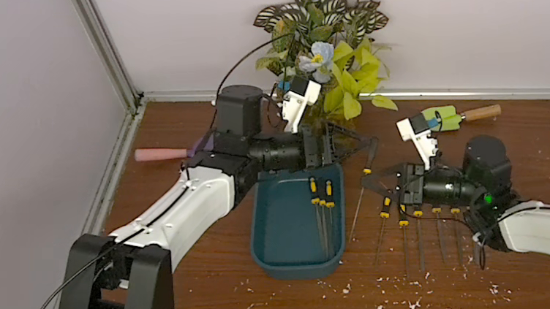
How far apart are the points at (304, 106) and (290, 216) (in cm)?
30.2
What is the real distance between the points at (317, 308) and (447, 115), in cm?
52.1
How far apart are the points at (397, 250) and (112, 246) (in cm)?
57.9
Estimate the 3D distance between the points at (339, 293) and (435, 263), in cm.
18.5
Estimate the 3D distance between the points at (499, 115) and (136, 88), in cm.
85.5
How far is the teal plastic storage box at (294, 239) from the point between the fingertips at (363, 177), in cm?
22.9
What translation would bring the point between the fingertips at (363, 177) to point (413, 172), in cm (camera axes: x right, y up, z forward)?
7.7, 1.0, -3.0
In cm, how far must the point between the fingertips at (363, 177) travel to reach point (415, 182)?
9.6
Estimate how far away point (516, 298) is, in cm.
92.5
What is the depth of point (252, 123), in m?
0.742
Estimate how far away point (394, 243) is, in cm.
99.6
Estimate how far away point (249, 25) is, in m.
1.060
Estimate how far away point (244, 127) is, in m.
0.726
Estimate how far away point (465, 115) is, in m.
1.182
